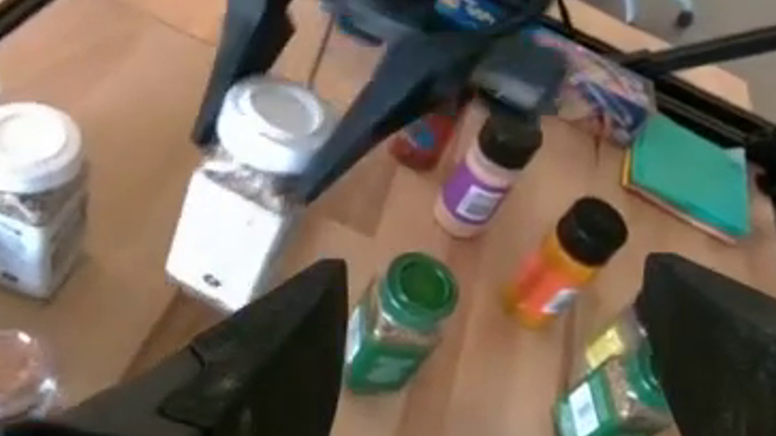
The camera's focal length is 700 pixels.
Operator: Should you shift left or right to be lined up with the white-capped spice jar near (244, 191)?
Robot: left
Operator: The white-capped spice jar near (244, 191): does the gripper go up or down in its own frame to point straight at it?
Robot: down
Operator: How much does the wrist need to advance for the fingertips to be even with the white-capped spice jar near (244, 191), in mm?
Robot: 156
